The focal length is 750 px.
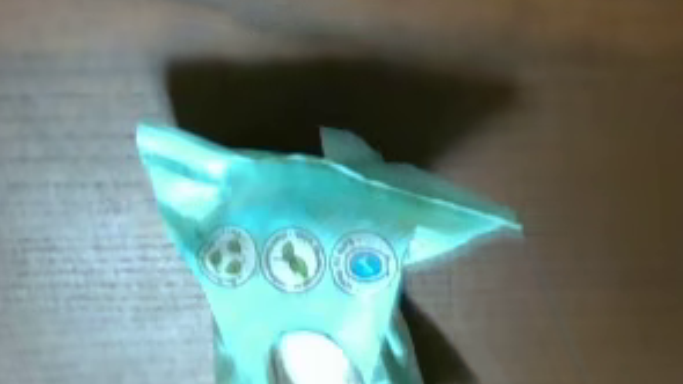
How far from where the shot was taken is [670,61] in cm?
18.5

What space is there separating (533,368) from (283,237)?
0.114 meters

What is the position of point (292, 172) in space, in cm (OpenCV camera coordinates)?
(-0.9, -0.4, 15.1)

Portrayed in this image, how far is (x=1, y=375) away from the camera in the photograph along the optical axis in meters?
0.212

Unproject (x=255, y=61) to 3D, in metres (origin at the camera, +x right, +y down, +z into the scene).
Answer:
(-0.020, -0.031, 0.178)

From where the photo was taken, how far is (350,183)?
150 mm

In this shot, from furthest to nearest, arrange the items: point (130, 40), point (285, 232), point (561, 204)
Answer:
1. point (561, 204)
2. point (130, 40)
3. point (285, 232)

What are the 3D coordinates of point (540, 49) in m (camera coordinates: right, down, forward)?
(0.049, -0.035, 0.182)

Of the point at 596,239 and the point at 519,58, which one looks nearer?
the point at 519,58

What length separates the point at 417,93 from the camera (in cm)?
18.5

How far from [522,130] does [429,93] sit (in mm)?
27

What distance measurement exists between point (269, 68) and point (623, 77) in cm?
8.8

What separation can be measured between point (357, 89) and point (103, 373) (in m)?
0.109

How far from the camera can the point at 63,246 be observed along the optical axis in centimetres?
19.6

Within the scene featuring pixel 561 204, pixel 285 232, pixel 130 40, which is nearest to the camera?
pixel 285 232

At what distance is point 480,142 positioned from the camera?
7.54 inches

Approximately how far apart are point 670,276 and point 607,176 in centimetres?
4.1

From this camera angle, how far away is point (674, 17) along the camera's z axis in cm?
18.1

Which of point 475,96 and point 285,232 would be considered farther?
point 475,96

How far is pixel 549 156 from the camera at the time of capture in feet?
0.638

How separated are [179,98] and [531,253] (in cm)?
10.3

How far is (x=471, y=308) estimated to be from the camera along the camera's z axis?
214 mm
